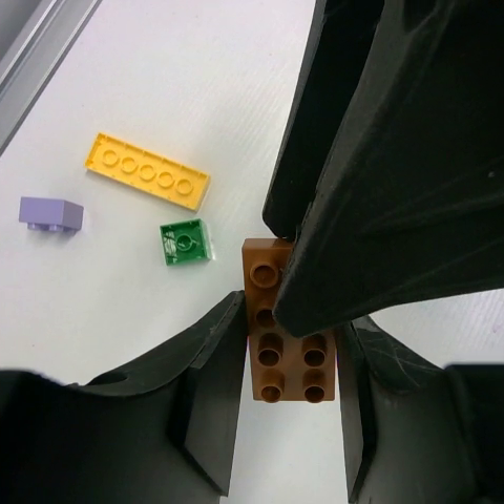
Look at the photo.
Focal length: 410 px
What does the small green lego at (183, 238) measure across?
3.3 cm
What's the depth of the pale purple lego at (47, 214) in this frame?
30.0 cm
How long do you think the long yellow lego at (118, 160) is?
9.8 cm
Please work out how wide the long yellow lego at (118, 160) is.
3.1 cm
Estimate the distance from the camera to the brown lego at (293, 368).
14.8 cm
